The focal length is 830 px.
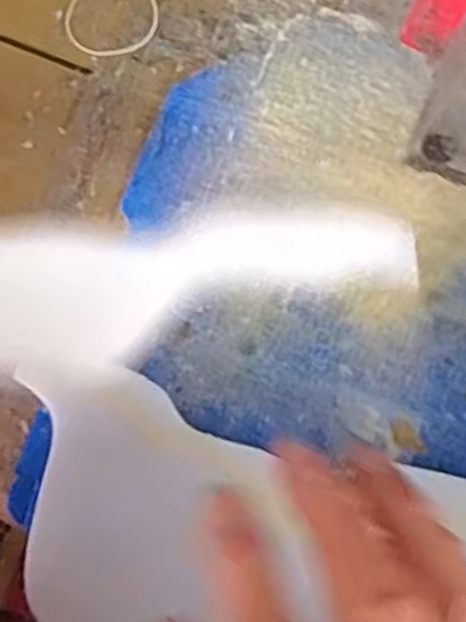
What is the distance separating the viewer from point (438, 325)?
46.8 cm

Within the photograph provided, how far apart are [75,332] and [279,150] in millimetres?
205

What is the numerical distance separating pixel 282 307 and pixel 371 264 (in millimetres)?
157

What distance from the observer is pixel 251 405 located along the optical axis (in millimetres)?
464

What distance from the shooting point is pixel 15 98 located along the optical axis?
0.474 m

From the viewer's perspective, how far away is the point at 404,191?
46.6 cm

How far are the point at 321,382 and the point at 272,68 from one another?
0.185 meters

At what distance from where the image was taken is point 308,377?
18.33 inches

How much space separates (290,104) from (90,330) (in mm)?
223

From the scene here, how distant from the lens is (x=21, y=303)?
31.3cm

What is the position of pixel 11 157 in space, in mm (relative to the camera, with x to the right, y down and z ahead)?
(-129, -89, 470)

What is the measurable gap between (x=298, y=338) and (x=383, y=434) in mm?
67

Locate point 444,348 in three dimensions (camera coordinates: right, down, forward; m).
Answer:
(0.115, 0.019, 0.468)

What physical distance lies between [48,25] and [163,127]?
0.098 metres

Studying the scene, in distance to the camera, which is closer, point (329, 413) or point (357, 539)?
point (357, 539)

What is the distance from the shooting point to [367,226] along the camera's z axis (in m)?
0.310

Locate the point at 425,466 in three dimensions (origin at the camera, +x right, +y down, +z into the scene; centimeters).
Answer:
(10.1, 8.0, 46.2)

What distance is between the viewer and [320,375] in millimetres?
466

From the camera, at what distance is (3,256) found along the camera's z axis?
309 mm
